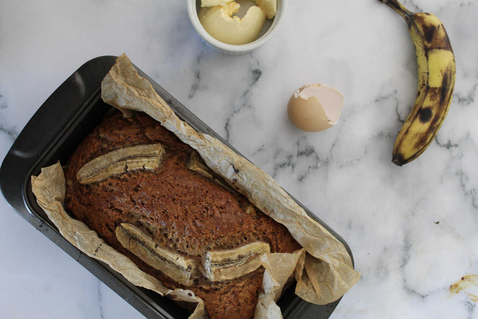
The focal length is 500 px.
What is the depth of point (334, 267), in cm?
35.0
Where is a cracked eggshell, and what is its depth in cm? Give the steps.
Position in the image: (315, 107)
Edges: (287, 114), (343, 100)
Apparent size = sqrt((343 - 287)**2 + (114 - 100)**2) = 58 px
True size ~ 4.7 cm
Depth = focal length * true size / apparent size = 500 * 4.7 / 58 = 40.5 cm
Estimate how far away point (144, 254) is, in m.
0.348
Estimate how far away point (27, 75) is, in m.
0.434
